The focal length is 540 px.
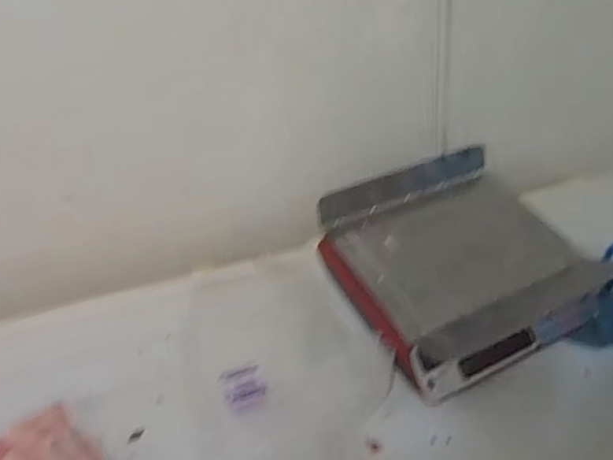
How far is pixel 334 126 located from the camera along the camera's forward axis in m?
0.928

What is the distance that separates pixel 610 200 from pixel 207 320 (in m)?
0.913

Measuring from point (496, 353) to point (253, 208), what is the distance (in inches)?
18.38

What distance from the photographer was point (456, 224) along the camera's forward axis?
912mm

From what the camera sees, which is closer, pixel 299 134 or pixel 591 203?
pixel 299 134

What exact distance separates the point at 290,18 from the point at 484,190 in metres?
0.431

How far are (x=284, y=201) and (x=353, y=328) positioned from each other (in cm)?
26.0

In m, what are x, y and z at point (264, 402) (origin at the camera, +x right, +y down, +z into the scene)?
(-0.061, 0.248, 0.788)

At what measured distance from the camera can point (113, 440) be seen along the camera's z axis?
0.735 meters

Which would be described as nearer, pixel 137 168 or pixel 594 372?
pixel 594 372

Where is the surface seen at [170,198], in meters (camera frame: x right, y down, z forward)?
(-0.234, -0.055, 0.946)

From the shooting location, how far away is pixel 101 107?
857 mm

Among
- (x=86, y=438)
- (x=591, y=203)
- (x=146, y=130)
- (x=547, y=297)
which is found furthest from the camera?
(x=591, y=203)

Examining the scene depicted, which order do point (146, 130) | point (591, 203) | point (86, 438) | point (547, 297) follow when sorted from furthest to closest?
point (591, 203) > point (146, 130) > point (547, 297) > point (86, 438)

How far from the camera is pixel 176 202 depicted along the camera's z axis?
0.950 metres

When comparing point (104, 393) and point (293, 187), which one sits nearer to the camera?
point (104, 393)

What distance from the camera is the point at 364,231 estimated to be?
883 mm

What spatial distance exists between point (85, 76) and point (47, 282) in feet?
1.266

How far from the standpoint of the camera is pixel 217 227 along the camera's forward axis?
97.2cm

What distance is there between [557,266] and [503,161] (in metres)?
0.379

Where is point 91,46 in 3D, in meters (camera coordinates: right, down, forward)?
(-0.317, -0.270, 0.813)

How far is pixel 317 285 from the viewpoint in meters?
0.906

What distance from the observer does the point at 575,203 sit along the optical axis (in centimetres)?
119.2
